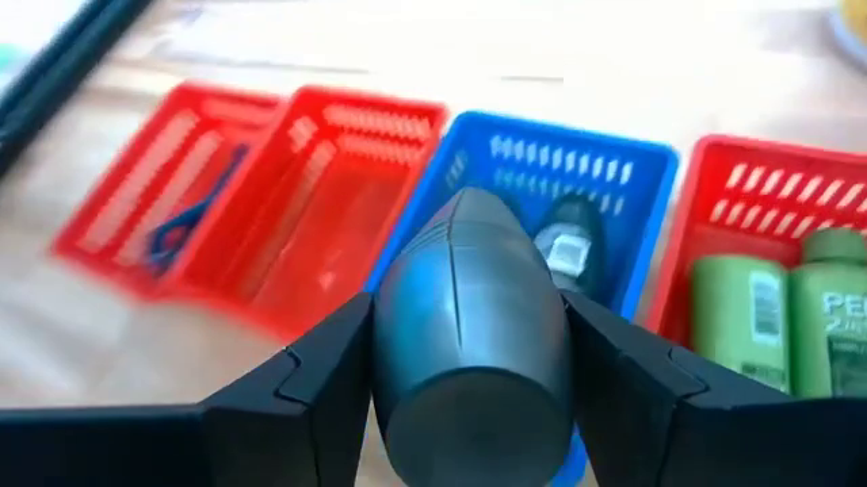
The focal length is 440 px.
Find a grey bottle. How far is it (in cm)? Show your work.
Location: (466, 292)
Endpoints: (373, 337), (569, 337)
Size in the image = 569 - 373 = 196 px
True size ~ 3.8 cm
Distance from the camera = focal length * true size / size in the image = 440 * 3.8 / 196 = 8.5 cm
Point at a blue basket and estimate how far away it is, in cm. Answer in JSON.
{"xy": [617, 183], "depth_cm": 22.8}
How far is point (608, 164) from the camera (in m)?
0.22
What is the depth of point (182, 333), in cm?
30.0
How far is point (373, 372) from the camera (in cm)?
8.8
